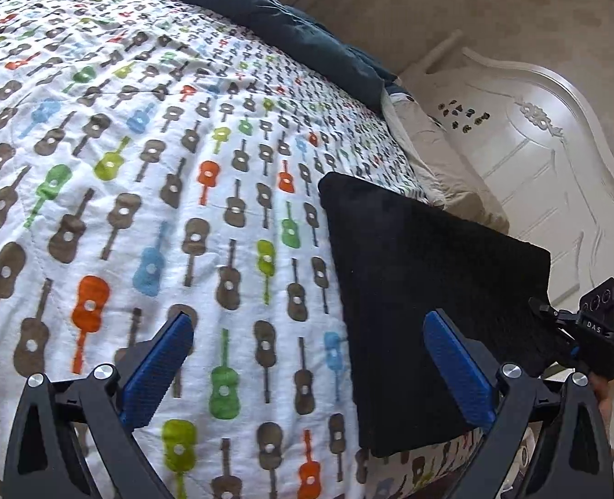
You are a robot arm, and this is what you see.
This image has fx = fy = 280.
Q: How far back from the lens is the guitar-print cover at (126, 165) (metres)?
A: around 0.153m
Q: What margin of depth does the point at (320, 13) have over the point at (270, 371) (metres)?
A: around 1.005m
Q: Is the distance from the camera to the point at (342, 411) greater than the distance to the point at (309, 269)? True or false?
A: false
Q: Which is the more faraway one, the point at (460, 25) or the point at (131, 186)?
A: the point at (460, 25)
Q: For this image, determine the depth of the point at (489, 180). Give it in metres.
A: around 0.806m
Q: What distance is there between the point at (131, 186) and the guitar-print cover at (126, 165) (metres)?
A: around 0.019m
